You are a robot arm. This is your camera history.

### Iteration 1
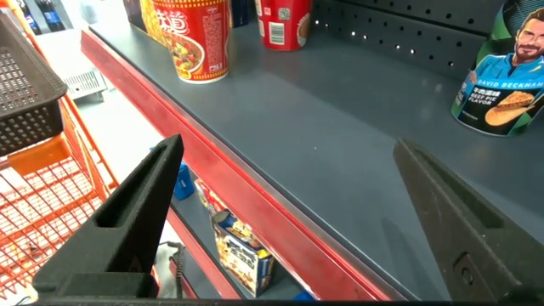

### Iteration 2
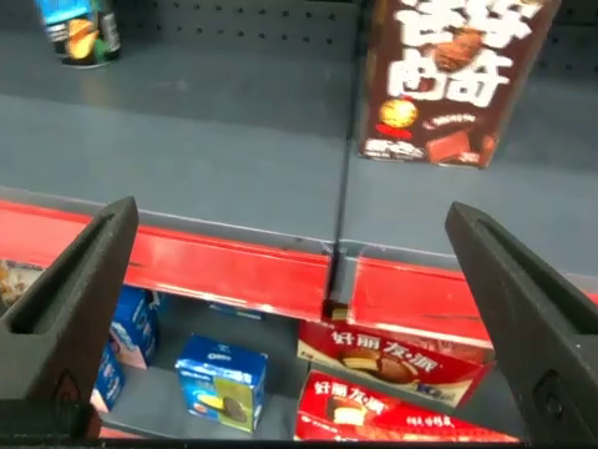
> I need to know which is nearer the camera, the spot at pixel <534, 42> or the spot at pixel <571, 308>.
the spot at pixel <571, 308>
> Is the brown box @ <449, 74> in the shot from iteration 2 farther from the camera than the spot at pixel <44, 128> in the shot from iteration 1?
no
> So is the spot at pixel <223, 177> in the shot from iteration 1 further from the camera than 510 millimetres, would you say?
no
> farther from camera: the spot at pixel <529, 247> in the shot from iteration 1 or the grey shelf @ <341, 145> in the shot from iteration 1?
the grey shelf @ <341, 145> in the shot from iteration 1
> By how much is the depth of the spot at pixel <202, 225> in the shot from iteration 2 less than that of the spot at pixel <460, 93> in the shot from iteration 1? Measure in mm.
42 millimetres
